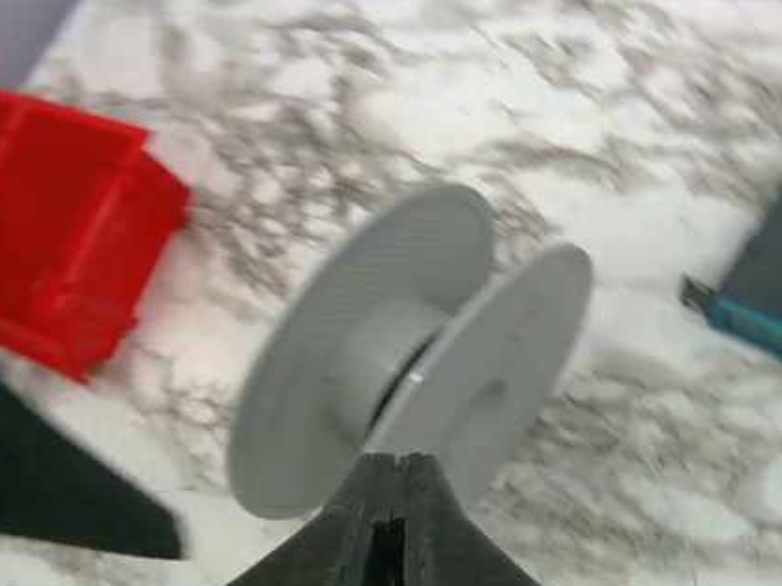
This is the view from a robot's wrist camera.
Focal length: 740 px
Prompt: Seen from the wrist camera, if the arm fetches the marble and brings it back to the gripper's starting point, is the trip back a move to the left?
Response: yes

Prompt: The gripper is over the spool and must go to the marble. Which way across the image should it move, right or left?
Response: right

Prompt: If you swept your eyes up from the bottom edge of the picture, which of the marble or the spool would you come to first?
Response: the spool

